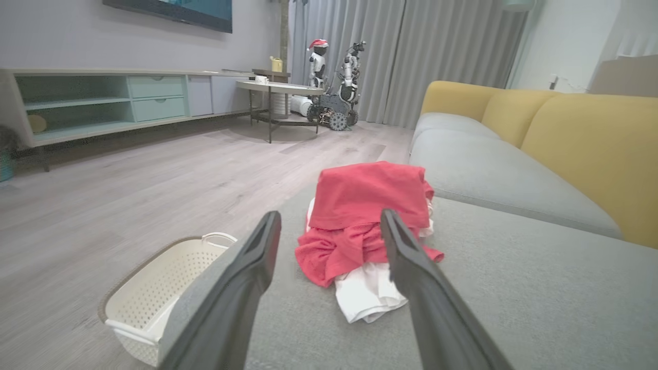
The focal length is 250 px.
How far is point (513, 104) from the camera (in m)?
1.767
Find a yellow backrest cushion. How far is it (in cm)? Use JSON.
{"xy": [592, 131], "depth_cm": 89.2}
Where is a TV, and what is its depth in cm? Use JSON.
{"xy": [206, 13], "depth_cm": 216.1}
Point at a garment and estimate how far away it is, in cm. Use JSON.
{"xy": [364, 188], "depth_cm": 30.9}
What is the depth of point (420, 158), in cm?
102.8
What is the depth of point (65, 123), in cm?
144.1
